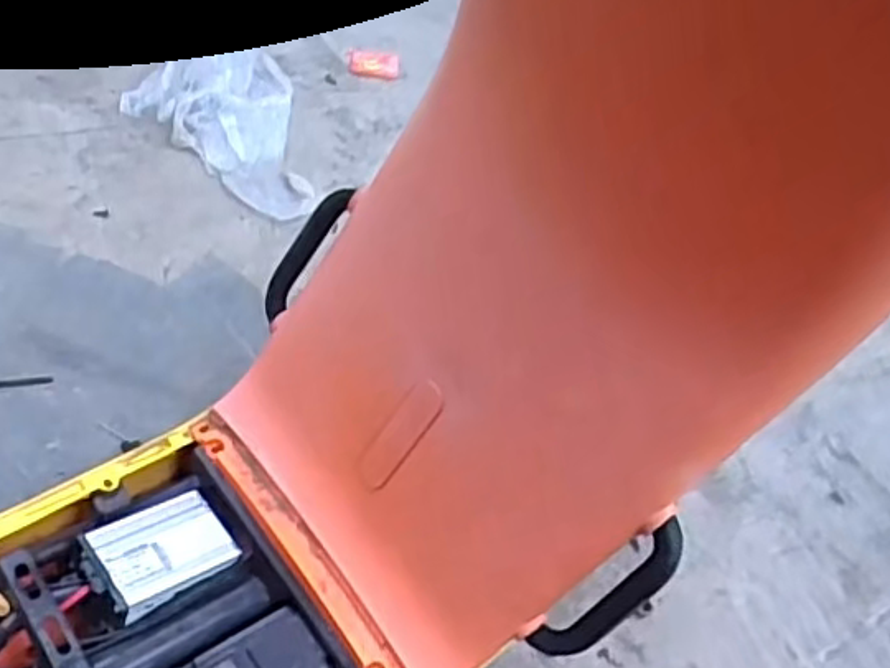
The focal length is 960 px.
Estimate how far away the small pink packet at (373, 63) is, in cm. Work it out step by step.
Edge pixels: (346, 60), (400, 68)
Actual size ≈ 7.3 cm
Size in the image = √((400 − 346)² + (68 − 60)²) = 55 px
Depth = focal length × actual size / size in the image = 960 × 7.3 / 55 = 127.4 cm
